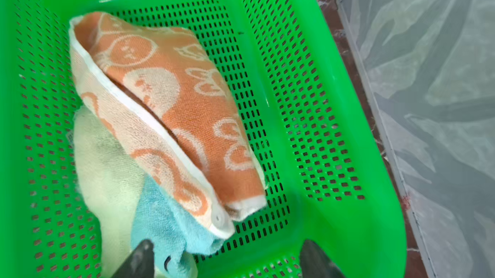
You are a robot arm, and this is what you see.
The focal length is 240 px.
Q1. If the left and right halves of the photo were swapped, would the part of the towel at <151, 83> end up in the left half?
A1. no

Q2. Which way, left or right, should you tell someone standing behind the camera and facing the same way to turn so the towel at <151, 83> is straight ahead?
A2. left

